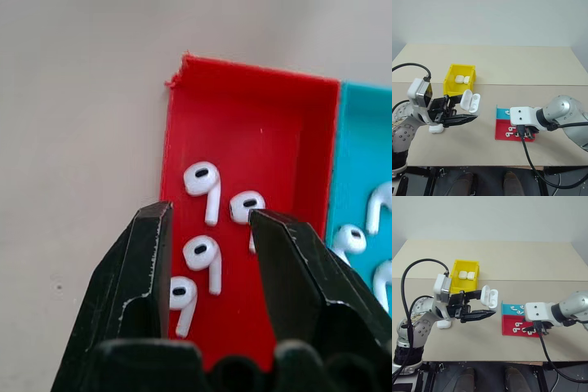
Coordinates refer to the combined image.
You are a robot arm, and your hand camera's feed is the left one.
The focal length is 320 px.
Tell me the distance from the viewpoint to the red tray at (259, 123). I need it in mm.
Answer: 155 mm
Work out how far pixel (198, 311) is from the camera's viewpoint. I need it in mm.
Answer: 154 mm
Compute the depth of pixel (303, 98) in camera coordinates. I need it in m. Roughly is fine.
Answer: 0.15 m
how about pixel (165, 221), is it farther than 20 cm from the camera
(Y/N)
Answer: N
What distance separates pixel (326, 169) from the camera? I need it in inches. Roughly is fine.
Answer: 5 in
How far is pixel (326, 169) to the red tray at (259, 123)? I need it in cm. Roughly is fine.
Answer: 4 cm
